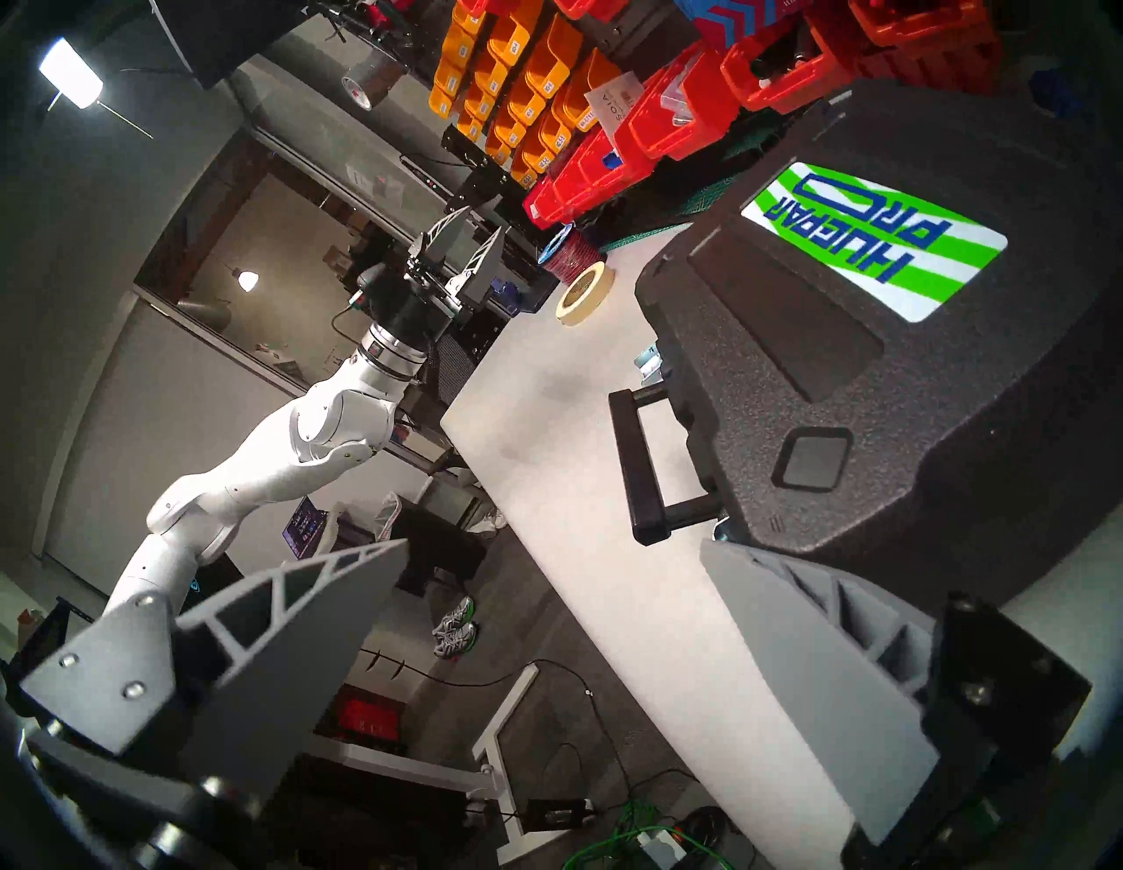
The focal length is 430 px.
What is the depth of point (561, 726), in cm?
138.0
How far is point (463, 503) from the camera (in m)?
2.804
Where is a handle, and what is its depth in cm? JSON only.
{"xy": [652, 518], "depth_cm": 20.1}
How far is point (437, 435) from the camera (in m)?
2.705
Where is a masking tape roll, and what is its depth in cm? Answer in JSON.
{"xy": [598, 282], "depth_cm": 64.7}
